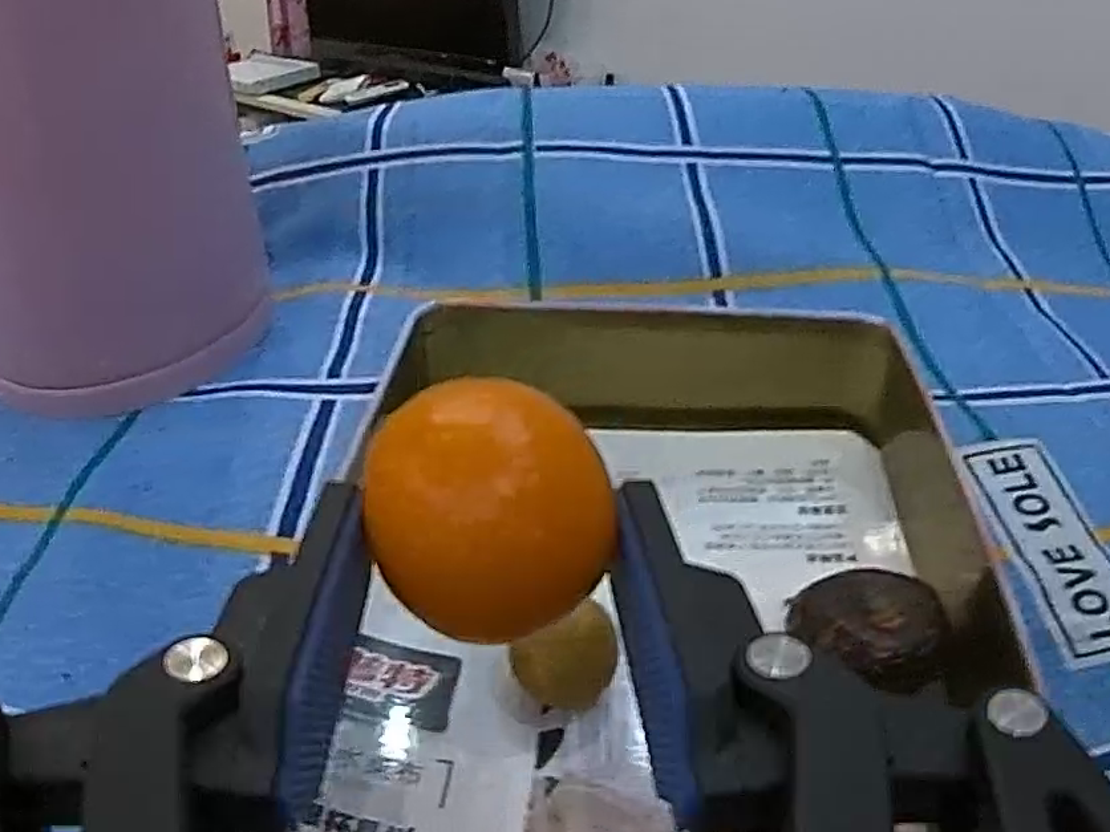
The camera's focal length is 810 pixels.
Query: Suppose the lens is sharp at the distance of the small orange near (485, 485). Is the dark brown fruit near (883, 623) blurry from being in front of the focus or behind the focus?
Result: behind the focus
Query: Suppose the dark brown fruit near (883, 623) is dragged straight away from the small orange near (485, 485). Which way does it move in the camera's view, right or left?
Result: right
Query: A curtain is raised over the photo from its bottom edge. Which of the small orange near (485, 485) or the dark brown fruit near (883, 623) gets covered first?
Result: the dark brown fruit
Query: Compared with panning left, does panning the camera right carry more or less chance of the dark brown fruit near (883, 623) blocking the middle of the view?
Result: more
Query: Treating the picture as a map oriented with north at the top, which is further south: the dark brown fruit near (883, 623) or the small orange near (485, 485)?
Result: the dark brown fruit
